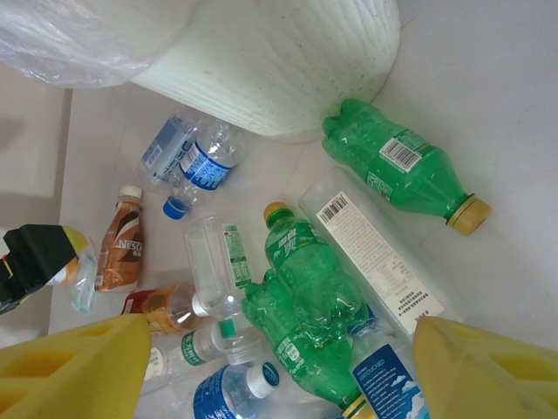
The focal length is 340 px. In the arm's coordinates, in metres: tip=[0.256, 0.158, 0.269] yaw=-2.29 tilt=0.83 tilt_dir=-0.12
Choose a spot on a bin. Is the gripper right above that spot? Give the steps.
Bin: at (288, 61)
Spot straight below the gripper: (418, 296)
Gap right in the picture ≈ -0.063 m
Gap up in the picture ≈ 0.169 m
Picture right, in the arm's axes = (cos(yaw), sin(yaw)) = (cos(-2.29), sin(-2.29)) = (-0.659, -0.752)
Picture up, in the arm's axes = (-sin(yaw), cos(yaw)) = (0.752, -0.659)
Move = gap right * picture right + gap up * picture up = -0.063 * (-0.659, -0.752) + 0.169 * (0.752, -0.659) = (0.169, -0.064) m
New position = tip + move = (0.256, 0.158) + (0.169, -0.064) = (0.425, 0.094) m
Length of the move = sqrt(0.169^2 + (-0.064)^2) = 0.181 m
Lined up (within 0.02 m)? 0.181 >= 0.02, so no
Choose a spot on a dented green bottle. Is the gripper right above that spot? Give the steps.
Dented green bottle: at (305, 279)
Spot straight below the gripper: (418, 296)
Gap right in the picture ≈ -0.087 m
Gap up in the picture ≈ 0.011 m
Picture right, in the arm's axes = (cos(yaw), sin(yaw)) = (cos(-2.29), sin(-2.29)) = (-0.659, -0.752)
Picture up, in the arm's axes = (-sin(yaw), cos(yaw)) = (0.752, -0.659)
Move = gap right * picture right + gap up * picture up = -0.087 * (-0.659, -0.752) + 0.011 * (0.752, -0.659) = (0.066, 0.058) m
New position = tip + move = (0.256, 0.158) + (0.066, 0.058) = (0.322, 0.216) m
Length of the move = sqrt(0.066^2 + 0.058^2) = 0.088 m
Lined up (within 0.02 m)? 0.088 >= 0.02, so no
